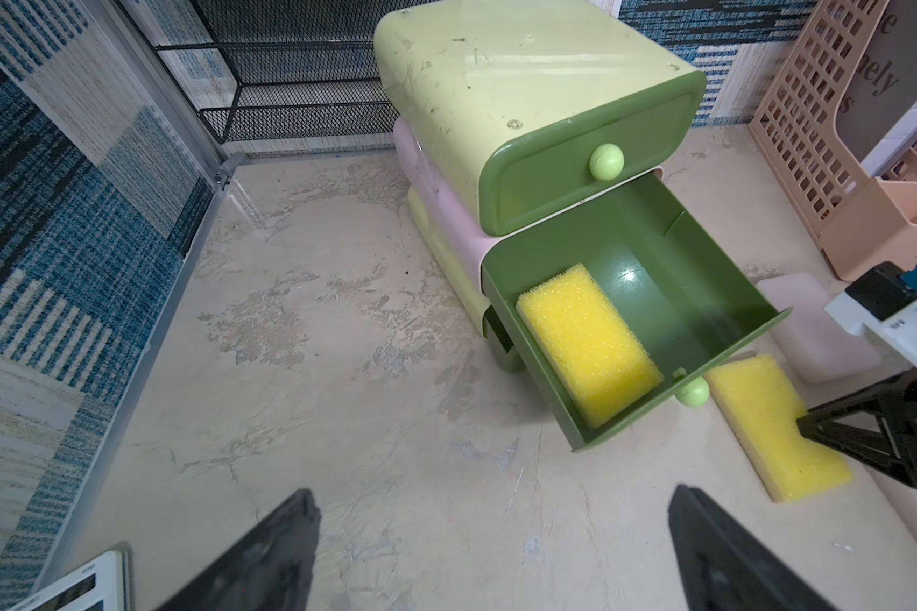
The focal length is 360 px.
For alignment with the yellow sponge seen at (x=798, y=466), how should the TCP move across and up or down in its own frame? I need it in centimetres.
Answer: 25 cm right, then 17 cm down.
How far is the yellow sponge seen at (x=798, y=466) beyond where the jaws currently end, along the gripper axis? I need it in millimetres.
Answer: Around 154 mm.
